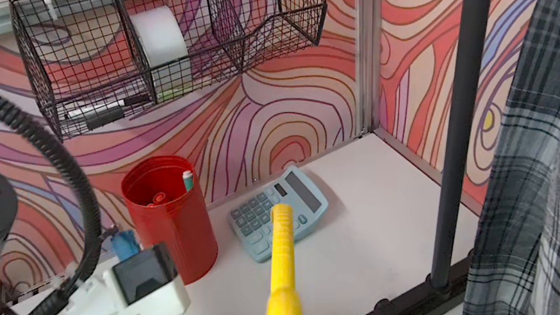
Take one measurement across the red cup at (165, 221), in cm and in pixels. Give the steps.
True size ~ 9.8 cm
Edges: (136, 230), (206, 209)
Size in the image = sqrt((206 - 136)**2 + (230 - 209)**2) = 73 px
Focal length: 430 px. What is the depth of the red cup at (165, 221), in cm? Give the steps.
Distance = focal length * true size / size in the image = 430 * 9.8 / 73 = 57.7 cm
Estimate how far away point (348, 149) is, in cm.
86.0
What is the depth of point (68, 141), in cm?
65.7
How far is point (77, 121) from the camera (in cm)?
52.4
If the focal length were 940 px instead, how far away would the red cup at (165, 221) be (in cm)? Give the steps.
Distance = focal length * true size / size in the image = 940 * 9.8 / 73 = 126.2 cm
